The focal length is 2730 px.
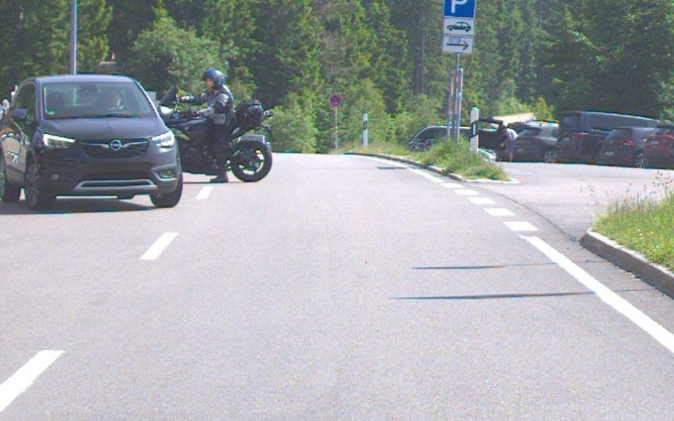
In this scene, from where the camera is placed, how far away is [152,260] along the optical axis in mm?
22975

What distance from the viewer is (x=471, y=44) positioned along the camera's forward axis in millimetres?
50494

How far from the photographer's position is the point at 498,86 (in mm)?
44829

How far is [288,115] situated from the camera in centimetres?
4078

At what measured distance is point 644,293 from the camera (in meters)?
19.2

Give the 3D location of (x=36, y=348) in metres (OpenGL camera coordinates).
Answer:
(-1.70, -0.77, -15.58)

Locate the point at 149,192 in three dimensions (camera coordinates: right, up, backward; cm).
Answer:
(-218, 21, -3202)

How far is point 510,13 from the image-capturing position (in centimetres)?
5041

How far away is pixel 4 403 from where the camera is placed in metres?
12.8

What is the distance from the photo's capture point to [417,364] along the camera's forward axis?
14.5m

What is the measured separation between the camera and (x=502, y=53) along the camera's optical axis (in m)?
50.4

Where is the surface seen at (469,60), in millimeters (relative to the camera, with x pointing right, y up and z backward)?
(2442, 2738, -50394)
